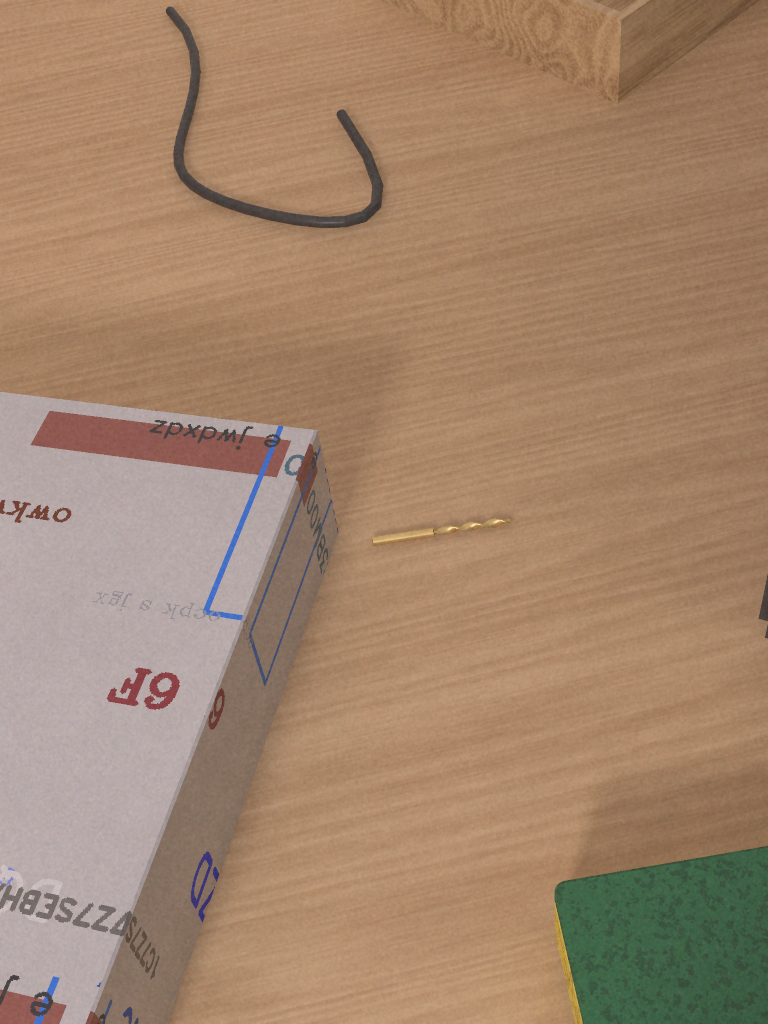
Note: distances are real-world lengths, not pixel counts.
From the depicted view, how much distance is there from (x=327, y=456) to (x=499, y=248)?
0.132 m

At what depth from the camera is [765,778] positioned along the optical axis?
1.282 feet

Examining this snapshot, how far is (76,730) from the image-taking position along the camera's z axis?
1.185 ft

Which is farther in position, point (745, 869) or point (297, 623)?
point (297, 623)

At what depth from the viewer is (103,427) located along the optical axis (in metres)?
0.435

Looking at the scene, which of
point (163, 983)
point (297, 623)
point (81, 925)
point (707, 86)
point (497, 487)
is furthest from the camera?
point (707, 86)

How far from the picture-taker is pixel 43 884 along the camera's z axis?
1.093ft

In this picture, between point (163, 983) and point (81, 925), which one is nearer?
point (81, 925)

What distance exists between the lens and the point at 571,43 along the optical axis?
2.009ft

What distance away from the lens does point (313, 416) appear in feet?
1.656

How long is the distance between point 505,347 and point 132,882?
10.58 inches

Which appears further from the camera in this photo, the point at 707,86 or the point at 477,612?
the point at 707,86

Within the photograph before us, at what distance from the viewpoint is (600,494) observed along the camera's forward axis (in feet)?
1.529

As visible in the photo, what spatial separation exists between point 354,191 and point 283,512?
0.238m

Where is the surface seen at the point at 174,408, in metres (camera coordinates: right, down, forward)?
(-0.082, -0.040, 0.515)

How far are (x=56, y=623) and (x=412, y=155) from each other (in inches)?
12.35

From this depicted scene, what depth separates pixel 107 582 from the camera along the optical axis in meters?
0.393

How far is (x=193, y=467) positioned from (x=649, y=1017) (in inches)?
8.27

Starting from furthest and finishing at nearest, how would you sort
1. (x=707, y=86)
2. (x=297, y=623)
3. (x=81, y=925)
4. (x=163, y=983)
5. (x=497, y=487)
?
(x=707, y=86) → (x=497, y=487) → (x=297, y=623) → (x=163, y=983) → (x=81, y=925)

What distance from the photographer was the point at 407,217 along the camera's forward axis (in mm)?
576

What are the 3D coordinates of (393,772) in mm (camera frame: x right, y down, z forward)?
(3, 80, 404)

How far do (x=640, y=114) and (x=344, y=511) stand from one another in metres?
0.263

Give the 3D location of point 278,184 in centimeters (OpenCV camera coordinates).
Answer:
(-4.8, -14.9, 60.1)
